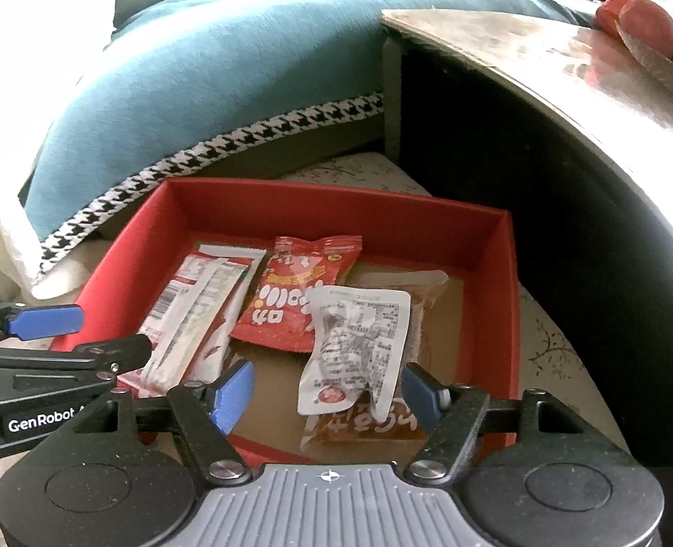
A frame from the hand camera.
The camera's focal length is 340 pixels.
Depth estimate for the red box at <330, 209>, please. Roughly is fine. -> That's 10 inches.
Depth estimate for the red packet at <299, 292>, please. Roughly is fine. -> That's 10 inches.
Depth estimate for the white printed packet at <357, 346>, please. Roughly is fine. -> That's 8 inches.
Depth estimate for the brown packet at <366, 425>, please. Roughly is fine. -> That's 7 inches.
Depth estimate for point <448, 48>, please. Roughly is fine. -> That's 7 inches.
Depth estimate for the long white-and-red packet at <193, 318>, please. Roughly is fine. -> That's 9 inches.
